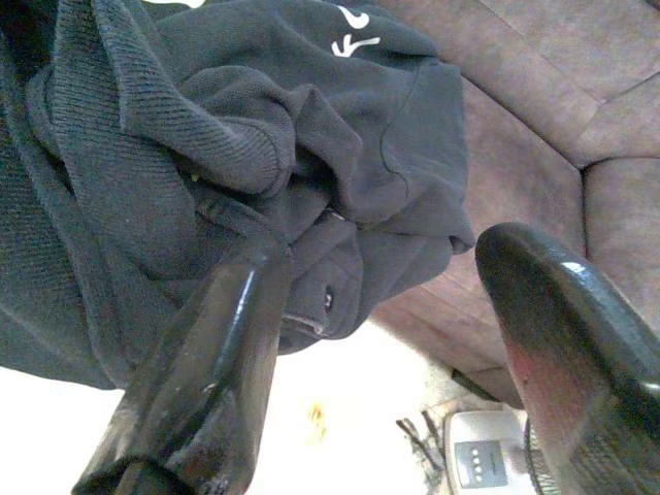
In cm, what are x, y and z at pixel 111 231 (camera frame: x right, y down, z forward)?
(-5.0, -0.3, 9.4)

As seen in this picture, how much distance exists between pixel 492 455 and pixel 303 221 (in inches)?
41.67

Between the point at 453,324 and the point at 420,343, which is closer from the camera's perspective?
the point at 453,324

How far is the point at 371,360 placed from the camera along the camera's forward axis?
3.334ft

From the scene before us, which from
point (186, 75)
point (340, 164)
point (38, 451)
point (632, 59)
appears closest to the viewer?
point (186, 75)

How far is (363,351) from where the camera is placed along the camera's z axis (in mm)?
1018

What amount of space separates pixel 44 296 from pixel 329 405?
0.902m

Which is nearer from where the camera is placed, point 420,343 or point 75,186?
point 75,186

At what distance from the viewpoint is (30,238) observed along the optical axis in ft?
0.299

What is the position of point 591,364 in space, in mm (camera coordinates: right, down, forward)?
(39, 18, 61)

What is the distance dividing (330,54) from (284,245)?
0.127 meters

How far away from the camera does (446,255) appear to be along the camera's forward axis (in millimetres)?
203

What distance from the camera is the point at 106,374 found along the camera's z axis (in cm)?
10.5

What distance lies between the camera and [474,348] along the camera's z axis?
0.849 m

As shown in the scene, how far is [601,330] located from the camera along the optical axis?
6.2cm

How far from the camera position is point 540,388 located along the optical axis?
0.249ft

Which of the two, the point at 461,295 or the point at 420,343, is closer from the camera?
the point at 461,295

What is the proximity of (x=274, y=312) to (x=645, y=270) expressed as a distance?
0.888 metres

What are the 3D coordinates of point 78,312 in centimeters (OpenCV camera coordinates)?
(-5.9, 1.6, 9.6)

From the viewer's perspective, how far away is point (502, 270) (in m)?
0.089

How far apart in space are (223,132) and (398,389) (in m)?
1.012

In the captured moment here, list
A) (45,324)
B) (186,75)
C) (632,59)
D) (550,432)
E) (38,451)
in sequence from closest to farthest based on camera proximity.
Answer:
(550,432)
(45,324)
(186,75)
(38,451)
(632,59)

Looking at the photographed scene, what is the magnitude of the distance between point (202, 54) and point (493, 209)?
719mm
